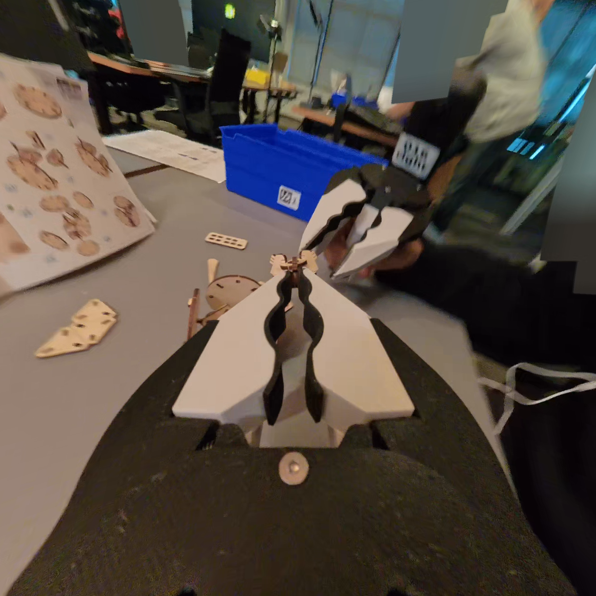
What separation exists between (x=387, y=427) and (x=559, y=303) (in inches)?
14.69

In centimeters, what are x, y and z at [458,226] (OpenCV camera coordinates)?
(197.9, -88.5, 308.1)

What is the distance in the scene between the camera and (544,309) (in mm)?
309

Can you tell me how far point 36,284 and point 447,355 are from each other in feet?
1.392

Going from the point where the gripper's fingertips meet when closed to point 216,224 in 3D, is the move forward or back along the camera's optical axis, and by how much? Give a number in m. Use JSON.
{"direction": "forward", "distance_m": 0.231}

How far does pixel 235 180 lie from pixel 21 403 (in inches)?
16.79

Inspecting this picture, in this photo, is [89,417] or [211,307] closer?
[89,417]

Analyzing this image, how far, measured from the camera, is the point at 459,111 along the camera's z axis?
18.6cm

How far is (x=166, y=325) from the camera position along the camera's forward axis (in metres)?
0.230

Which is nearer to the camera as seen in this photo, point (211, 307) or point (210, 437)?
point (210, 437)

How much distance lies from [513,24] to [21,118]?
6.537 feet

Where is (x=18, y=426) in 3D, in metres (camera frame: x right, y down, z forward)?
(-0.169, 0.078, 0.151)

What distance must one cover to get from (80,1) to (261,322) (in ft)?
9.142

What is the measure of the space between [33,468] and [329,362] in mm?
185

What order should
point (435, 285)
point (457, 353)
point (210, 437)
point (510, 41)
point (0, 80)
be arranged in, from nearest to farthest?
point (210, 437)
point (0, 80)
point (457, 353)
point (435, 285)
point (510, 41)

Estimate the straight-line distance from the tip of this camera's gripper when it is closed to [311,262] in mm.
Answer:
13

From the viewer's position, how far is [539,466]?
243 millimetres

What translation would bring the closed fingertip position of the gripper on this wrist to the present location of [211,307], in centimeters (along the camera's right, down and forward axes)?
(-7.8, 2.3, 7.5)

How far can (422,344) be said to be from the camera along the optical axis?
0.966 feet

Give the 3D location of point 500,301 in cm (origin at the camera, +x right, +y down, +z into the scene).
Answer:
(26.3, 0.4, 32.4)

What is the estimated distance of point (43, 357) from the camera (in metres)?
0.182

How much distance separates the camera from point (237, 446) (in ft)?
0.186

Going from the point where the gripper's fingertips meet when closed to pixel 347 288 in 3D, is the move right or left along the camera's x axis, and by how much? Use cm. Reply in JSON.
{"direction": "right", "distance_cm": 6.7}

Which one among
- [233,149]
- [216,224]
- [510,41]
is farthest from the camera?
[510,41]

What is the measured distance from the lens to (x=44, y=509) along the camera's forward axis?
0.424 ft

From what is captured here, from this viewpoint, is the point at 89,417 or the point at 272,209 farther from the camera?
the point at 272,209

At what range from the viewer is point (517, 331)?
32.6cm
